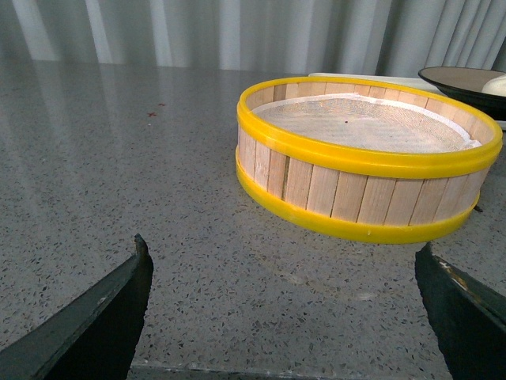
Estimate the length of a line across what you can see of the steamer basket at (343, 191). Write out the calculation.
Physical size ≈ 18.2 cm
Edge pixels: (239, 141), (483, 179)
Size in pixels = √((483 - 239)² + (179 - 141)²) = 247 px
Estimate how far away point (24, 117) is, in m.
0.410
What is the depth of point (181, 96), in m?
0.533
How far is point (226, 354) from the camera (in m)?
0.148
